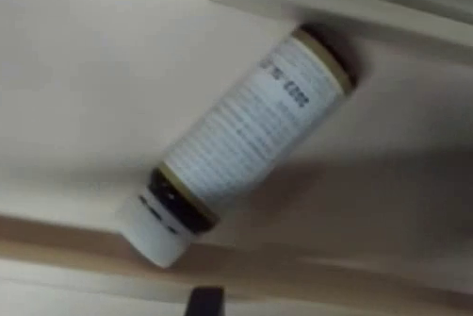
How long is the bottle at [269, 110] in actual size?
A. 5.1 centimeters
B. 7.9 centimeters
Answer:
B
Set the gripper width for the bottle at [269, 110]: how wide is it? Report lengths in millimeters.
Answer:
24 millimeters
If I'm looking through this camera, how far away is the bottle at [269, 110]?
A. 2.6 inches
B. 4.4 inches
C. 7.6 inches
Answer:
C
